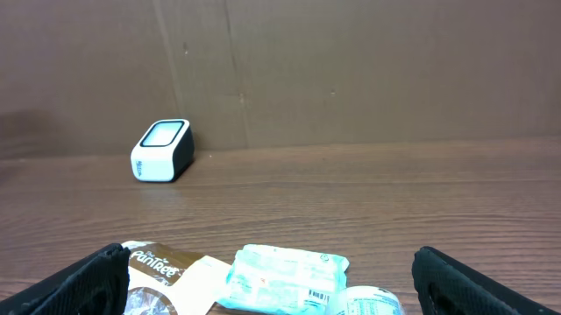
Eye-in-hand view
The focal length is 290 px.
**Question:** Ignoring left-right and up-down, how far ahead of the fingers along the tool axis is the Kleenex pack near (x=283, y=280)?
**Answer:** 13.3cm.

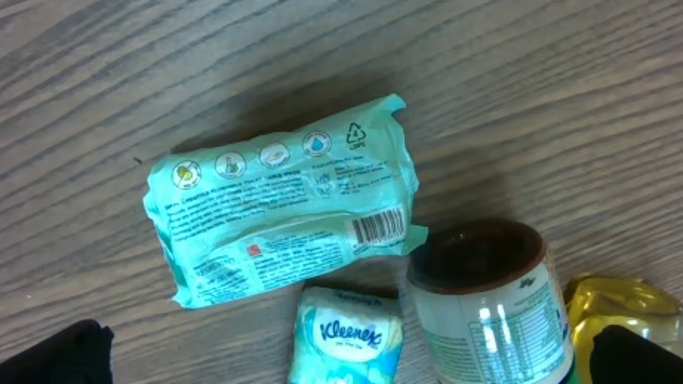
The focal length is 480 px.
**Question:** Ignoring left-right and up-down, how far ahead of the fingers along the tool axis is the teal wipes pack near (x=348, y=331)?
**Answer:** 10.7cm.

